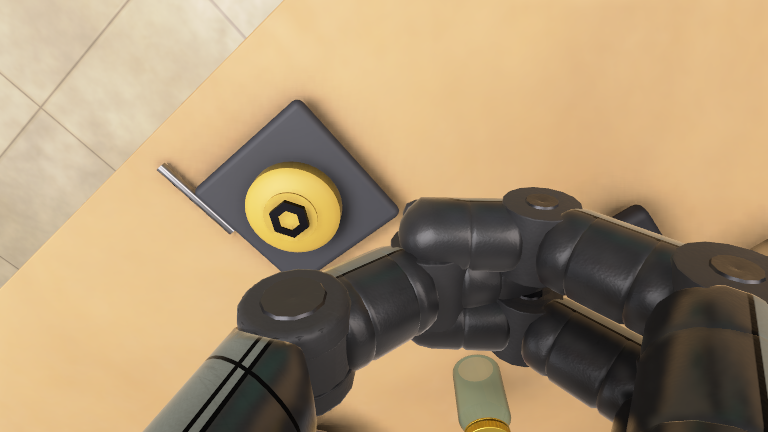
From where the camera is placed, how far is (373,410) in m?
0.579

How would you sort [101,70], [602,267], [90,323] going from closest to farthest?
[602,267] < [90,323] < [101,70]

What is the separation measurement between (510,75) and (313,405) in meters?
0.354

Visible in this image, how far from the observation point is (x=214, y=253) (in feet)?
1.538

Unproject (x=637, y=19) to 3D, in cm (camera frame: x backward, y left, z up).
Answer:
(-34.7, -19.8, 15.3)

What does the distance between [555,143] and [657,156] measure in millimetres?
93

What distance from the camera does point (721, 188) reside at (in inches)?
16.23

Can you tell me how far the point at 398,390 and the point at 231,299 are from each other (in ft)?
0.772

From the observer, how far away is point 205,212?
43.4 cm

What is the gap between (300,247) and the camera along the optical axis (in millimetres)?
411

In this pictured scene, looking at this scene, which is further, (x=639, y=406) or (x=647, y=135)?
(x=647, y=135)

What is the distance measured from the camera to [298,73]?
14.81 inches

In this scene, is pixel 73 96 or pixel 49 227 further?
pixel 49 227

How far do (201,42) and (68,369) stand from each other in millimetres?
901

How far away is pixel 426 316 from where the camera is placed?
0.298 feet

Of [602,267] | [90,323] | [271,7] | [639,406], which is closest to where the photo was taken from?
[639,406]

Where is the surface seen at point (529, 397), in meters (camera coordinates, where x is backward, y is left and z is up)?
(-0.557, -0.182, -0.227)

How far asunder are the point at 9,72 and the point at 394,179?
137.8 cm

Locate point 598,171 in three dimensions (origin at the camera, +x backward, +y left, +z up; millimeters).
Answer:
(-409, -197, 41)

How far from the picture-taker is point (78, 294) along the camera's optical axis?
1.650ft

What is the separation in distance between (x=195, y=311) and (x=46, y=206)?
4.220 feet

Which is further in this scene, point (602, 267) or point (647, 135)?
point (647, 135)

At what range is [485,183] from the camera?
0.419 meters
